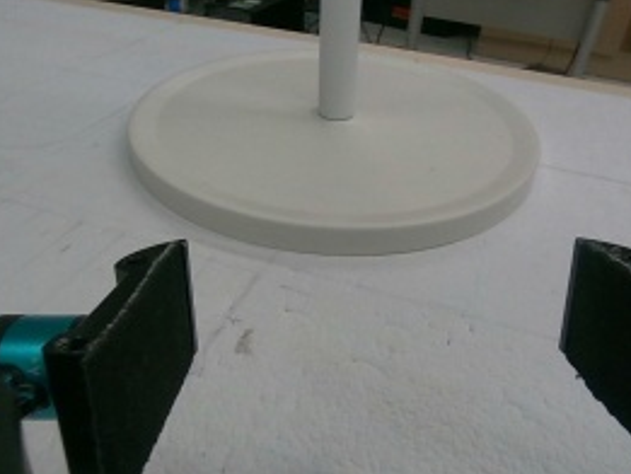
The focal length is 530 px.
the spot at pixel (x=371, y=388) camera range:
15 cm
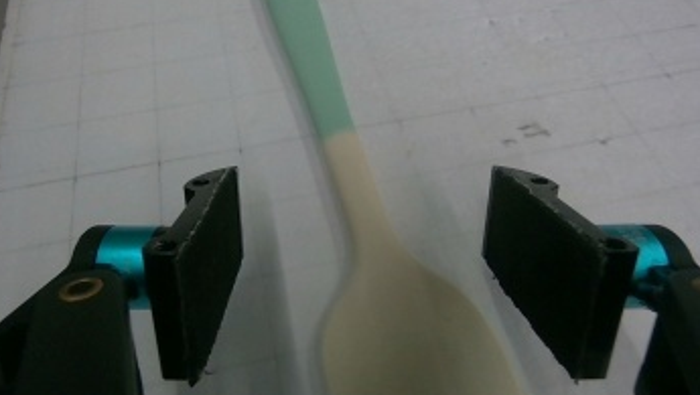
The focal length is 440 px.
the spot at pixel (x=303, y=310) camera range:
11 cm
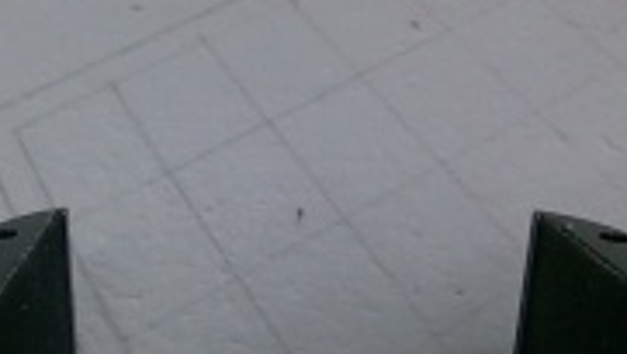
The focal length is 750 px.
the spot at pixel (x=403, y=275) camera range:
12 cm
